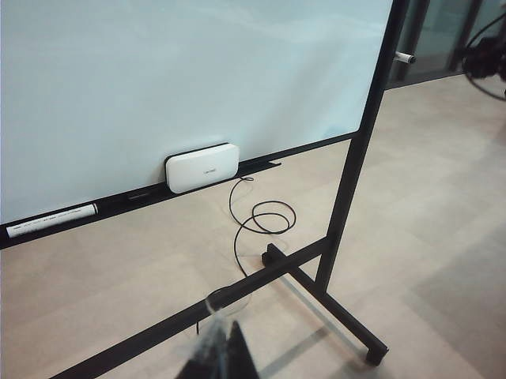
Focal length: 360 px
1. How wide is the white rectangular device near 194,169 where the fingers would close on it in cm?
About 5.8 centimetres.
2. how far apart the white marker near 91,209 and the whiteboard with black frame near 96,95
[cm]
Just about 16.0 centimetres.
